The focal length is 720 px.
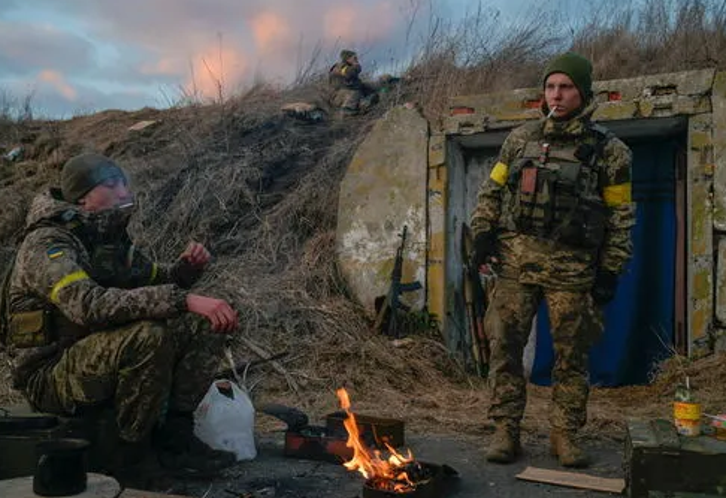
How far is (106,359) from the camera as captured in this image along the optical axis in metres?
3.52

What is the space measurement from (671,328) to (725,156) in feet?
5.90

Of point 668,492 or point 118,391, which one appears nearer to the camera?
point 668,492

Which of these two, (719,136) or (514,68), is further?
(514,68)

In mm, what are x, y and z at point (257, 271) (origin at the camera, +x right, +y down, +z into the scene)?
(-1212, 258, 8196)

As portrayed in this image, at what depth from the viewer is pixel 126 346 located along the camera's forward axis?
11.5 ft

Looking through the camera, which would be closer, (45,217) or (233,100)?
(45,217)

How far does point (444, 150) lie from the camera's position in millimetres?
7665

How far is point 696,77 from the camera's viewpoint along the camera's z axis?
21.5 ft

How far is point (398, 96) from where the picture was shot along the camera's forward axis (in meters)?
10.2

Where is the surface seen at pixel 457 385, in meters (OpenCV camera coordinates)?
(0.95, 1.37, 7.19)

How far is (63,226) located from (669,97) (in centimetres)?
538

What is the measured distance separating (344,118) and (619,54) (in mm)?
4161

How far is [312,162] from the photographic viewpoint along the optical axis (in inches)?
379

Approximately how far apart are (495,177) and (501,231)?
36cm

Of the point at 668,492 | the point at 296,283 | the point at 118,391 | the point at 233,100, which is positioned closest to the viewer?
the point at 668,492

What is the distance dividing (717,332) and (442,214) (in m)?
2.82

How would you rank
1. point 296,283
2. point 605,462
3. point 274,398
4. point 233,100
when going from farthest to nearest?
point 233,100 > point 296,283 > point 274,398 > point 605,462

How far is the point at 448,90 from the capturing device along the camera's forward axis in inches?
322

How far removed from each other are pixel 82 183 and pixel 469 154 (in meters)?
5.16

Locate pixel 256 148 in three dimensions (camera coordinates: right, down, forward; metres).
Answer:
(-1.49, -1.39, 9.95)

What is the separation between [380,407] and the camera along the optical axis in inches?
246

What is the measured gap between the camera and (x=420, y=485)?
332cm
